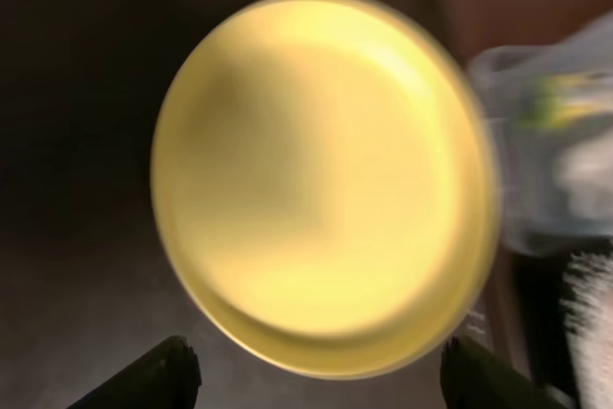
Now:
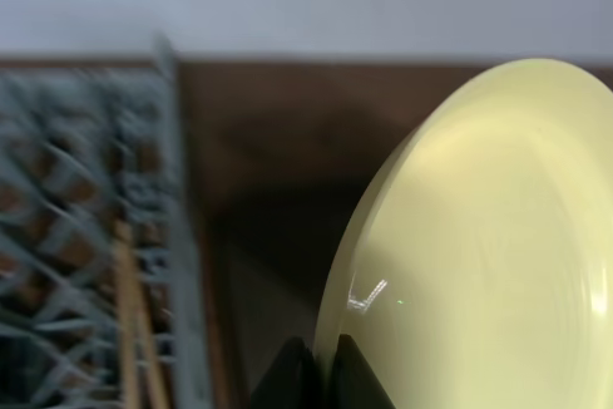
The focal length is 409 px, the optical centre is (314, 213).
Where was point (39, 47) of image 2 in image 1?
out of view
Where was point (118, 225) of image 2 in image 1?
out of view
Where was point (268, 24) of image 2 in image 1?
out of view
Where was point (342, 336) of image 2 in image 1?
on the gripper
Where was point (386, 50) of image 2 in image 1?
out of view
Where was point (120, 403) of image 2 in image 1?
out of view
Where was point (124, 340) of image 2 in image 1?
out of view
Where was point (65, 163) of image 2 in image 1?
out of view
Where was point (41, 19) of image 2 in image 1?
out of view
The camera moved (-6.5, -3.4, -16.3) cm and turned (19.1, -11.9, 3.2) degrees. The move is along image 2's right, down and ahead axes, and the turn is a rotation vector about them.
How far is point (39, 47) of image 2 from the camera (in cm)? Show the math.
Same point in image 1: out of view, so can't triangulate
Estimated depth ~ 37.9 cm
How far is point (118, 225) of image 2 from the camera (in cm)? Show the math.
Same point in image 1: out of view, so can't triangulate
Estimated depth ~ 32.3 cm
